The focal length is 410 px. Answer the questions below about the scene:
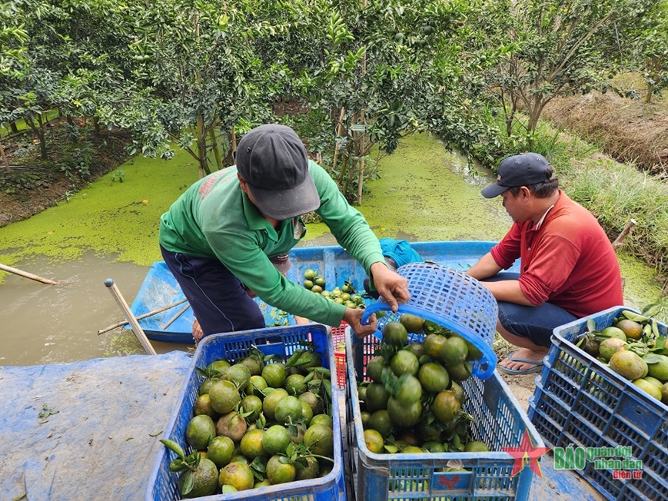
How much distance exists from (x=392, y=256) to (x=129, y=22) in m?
4.24

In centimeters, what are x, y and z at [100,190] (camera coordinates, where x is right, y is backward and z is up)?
(-326, -569, 83)

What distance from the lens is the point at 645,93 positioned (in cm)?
824

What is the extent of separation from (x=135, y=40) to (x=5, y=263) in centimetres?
267

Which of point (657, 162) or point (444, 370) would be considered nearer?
point (444, 370)

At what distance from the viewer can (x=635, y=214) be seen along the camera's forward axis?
14.3 feet

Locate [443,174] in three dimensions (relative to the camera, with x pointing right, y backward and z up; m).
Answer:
(1.68, -6.22, 1.16)

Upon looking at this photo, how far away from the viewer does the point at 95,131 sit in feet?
23.0

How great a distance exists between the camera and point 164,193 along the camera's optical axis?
18.3ft

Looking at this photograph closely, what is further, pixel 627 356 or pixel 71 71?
pixel 71 71

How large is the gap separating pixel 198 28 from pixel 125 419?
12.4ft

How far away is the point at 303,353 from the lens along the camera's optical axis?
5.35ft

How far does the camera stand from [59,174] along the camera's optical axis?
5.78m

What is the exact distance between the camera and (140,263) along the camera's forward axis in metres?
4.30

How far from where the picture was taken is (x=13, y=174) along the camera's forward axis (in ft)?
17.9

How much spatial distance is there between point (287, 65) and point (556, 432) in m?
4.31

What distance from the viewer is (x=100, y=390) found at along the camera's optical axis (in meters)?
2.26

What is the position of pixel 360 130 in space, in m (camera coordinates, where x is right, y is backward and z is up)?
(0.26, -4.08, 1.21)

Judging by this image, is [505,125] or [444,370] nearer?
[444,370]

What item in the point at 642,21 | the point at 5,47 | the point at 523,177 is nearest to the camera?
the point at 523,177

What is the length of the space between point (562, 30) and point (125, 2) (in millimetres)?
5792

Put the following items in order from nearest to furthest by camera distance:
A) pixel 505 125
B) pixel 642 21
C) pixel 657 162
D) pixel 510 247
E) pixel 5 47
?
pixel 510 247 < pixel 5 47 < pixel 642 21 < pixel 657 162 < pixel 505 125

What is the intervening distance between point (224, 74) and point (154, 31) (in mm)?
734
